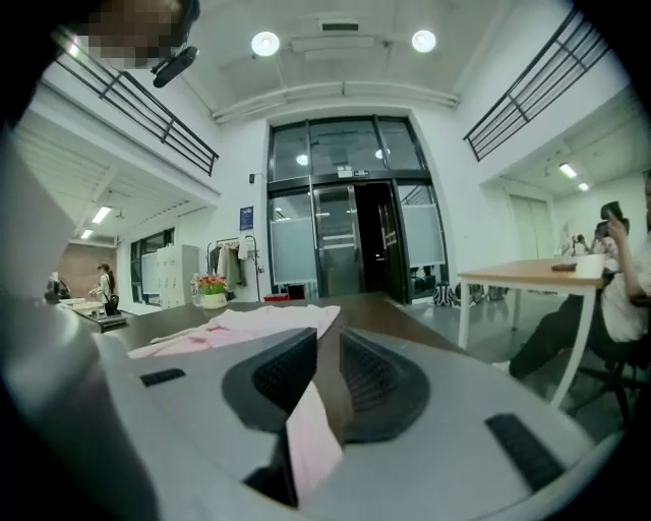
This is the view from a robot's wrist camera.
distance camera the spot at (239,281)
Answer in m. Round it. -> I'd estimate 2.31 metres.
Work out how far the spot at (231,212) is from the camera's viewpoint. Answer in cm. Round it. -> Close to 266 centimetres.
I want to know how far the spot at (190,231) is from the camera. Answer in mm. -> The spot at (190,231) sits about 2712 millimetres away.
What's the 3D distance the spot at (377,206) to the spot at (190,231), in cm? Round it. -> Just about 422 centimetres.
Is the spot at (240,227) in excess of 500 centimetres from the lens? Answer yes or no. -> No.
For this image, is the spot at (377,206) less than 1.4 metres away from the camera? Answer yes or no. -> No.
